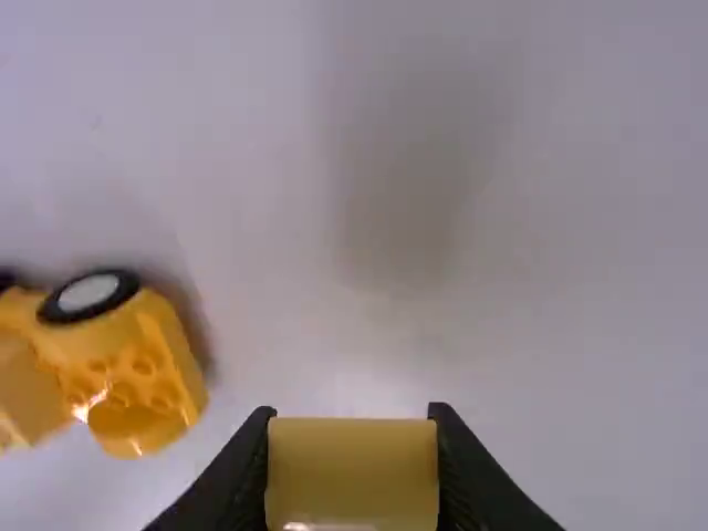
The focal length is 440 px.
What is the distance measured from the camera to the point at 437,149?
0.11 meters

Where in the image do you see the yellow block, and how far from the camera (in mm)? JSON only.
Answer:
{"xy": [352, 475], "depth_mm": 71}

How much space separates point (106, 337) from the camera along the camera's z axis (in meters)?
0.12

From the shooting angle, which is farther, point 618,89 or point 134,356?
point 134,356

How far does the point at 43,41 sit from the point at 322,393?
134mm

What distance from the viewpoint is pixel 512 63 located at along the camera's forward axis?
96mm

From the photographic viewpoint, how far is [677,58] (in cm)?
9.2

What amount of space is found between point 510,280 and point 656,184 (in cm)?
4.3

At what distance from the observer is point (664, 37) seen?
90mm

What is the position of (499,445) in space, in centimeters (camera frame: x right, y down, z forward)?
(5.6, 6.7, 16.6)

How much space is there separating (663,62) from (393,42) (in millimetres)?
58

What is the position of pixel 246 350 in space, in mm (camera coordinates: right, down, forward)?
(-39, 29, 156)

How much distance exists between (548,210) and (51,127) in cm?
13.7

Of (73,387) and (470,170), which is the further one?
(73,387)

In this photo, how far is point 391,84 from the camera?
4.01 inches

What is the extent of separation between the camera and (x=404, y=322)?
0.14 meters

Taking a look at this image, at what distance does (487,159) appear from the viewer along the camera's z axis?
10.8cm

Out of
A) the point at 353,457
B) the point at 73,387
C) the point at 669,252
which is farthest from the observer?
the point at 73,387
